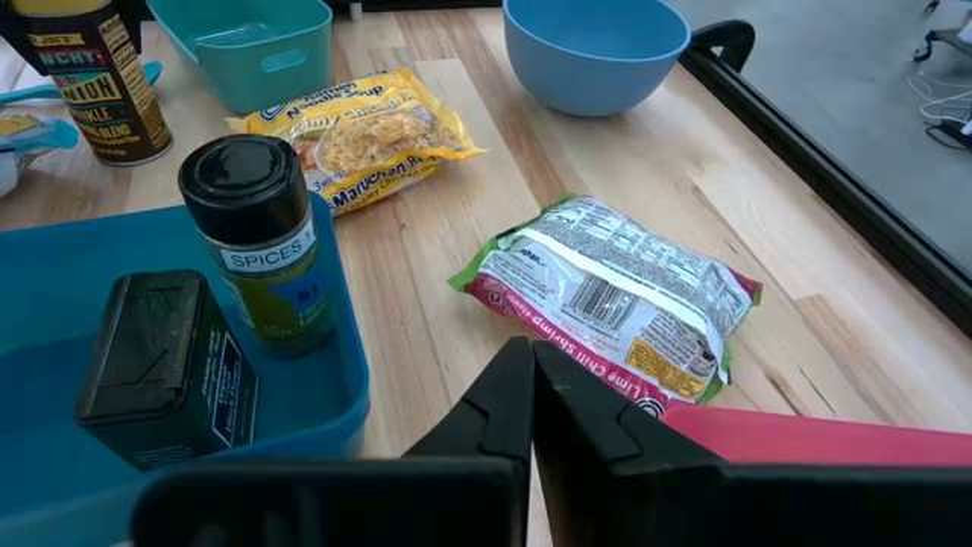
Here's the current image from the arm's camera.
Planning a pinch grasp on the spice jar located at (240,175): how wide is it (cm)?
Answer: approximately 4.1 cm
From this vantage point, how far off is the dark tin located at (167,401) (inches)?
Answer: approximately 6.0 in
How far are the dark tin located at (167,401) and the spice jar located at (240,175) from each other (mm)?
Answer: approximately 84 mm
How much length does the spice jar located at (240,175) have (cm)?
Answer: approximately 10.8 cm
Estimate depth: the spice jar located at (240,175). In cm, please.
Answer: approximately 18.5 cm
